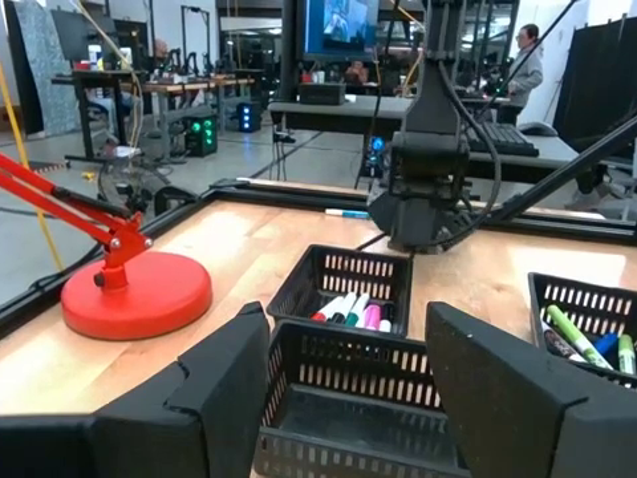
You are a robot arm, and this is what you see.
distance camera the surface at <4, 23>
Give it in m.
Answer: 3.17 meters
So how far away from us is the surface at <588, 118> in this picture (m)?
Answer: 3.28 meters
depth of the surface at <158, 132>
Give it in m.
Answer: 3.53 meters
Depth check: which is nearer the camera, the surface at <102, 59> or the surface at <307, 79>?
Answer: The surface at <307, 79>
